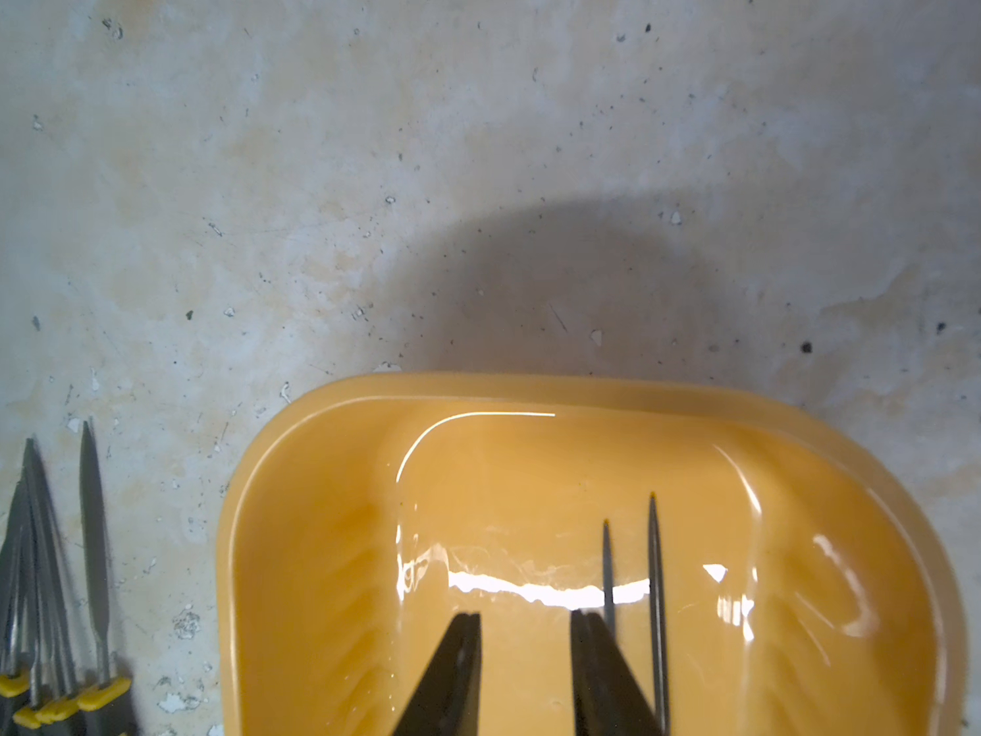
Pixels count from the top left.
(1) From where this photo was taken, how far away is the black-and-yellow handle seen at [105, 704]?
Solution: 20.4 centimeters
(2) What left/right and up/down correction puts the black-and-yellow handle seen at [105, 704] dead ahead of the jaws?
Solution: Left: 19.0 centimeters, then down: 12.6 centimeters
